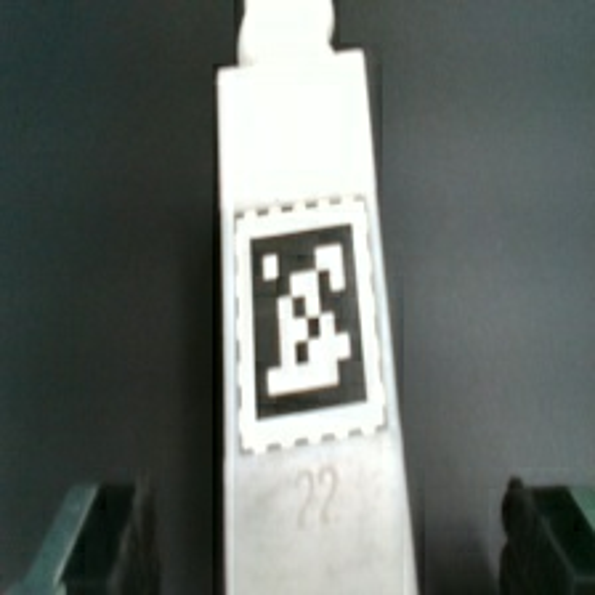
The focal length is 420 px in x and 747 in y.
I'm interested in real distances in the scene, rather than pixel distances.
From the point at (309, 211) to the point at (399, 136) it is 0.047 meters.
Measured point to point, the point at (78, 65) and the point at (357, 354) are 0.097 meters apart.
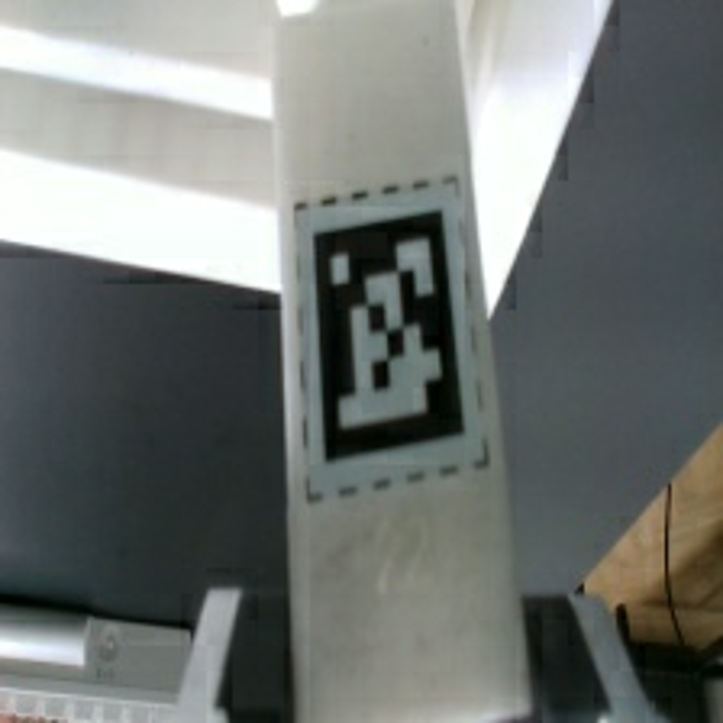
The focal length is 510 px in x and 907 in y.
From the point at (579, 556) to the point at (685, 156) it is 0.197 meters.
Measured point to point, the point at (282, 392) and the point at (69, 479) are 0.130 meters apart.
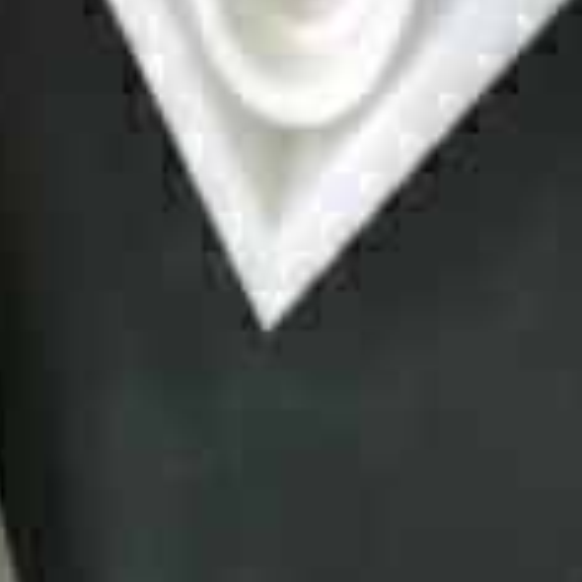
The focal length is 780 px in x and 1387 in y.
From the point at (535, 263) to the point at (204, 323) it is 0.061 meters.
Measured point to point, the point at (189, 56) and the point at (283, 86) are 0.014 meters apart.
